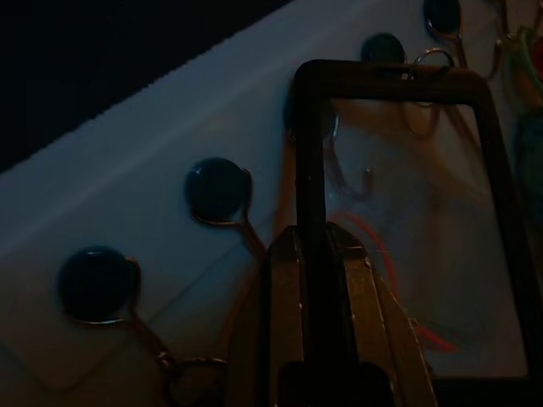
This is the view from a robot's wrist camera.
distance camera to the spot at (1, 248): 10.1 cm.
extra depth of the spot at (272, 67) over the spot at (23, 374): 3.4 cm.
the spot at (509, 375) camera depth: 11.0 cm.
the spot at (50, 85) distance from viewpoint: 11.2 cm.
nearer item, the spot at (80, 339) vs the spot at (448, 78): The spot at (80, 339).
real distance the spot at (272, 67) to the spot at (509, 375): 11.9 cm.
